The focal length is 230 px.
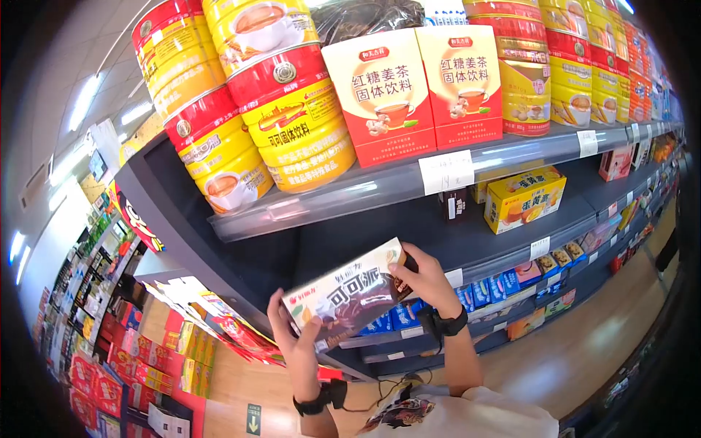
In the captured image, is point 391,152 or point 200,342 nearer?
point 391,152

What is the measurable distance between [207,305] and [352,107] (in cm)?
49.1

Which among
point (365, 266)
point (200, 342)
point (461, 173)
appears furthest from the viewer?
point (200, 342)

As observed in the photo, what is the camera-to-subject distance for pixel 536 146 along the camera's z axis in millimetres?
238

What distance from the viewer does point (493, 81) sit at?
199 mm

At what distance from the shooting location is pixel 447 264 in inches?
26.65

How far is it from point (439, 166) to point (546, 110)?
0.203m

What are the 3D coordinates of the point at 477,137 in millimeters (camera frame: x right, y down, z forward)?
(163, -97, 249)

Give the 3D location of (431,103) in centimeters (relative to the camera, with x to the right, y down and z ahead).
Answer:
(9.1, -12.5, 22.8)

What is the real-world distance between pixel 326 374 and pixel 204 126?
123.7cm

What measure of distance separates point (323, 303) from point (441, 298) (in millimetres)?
190

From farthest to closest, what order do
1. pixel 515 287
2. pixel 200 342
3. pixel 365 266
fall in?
pixel 200 342 → pixel 515 287 → pixel 365 266

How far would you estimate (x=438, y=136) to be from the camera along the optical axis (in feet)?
0.838

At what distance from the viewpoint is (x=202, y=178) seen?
0.262m

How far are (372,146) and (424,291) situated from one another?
241 mm

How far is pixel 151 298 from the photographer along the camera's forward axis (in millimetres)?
1862

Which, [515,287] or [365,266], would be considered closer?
[365,266]

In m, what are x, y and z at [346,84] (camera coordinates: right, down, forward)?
(-0.006, -0.134, 0.211)

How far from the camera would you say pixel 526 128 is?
0.753 feet

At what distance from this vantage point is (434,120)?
0.794 feet

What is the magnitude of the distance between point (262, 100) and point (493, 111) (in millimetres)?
275

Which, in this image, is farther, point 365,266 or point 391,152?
point 365,266

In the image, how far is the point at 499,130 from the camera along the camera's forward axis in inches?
9.45
